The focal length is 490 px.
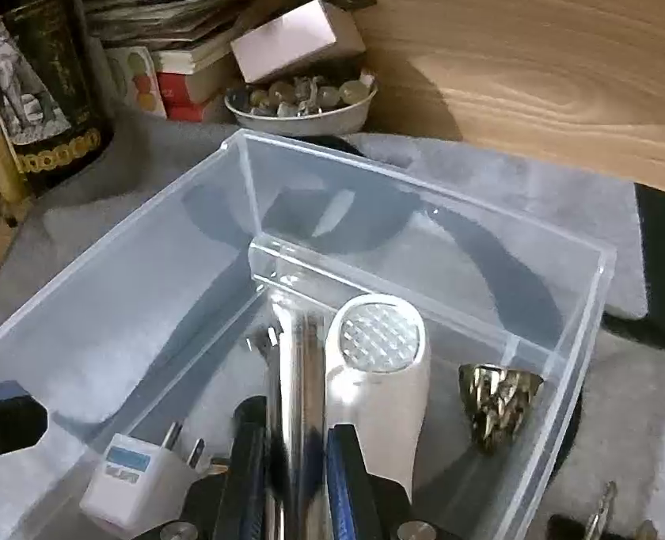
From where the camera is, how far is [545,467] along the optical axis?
97 mm

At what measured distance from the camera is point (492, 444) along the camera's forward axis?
0.167 m

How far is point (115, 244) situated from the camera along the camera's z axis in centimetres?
16.7

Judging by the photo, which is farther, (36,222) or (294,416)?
(36,222)

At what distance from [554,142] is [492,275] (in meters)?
0.223

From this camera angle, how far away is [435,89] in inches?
14.06

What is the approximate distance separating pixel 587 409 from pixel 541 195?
15.0cm

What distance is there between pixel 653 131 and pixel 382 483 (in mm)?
347

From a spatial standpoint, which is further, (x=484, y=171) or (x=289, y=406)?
(x=484, y=171)

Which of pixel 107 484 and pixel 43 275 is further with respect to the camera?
pixel 43 275

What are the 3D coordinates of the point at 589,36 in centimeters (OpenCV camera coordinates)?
(18.2, -16.8, 28.2)

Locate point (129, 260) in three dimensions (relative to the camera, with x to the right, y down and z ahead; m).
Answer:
(-0.077, -0.005, 0.176)

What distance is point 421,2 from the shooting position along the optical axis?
0.316 meters

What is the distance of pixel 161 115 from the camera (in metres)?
0.326

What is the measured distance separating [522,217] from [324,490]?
0.110 metres

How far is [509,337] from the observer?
0.190m

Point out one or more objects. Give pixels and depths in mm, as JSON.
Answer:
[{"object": "metal tube", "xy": [295, 431], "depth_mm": 109}]

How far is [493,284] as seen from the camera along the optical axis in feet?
0.598
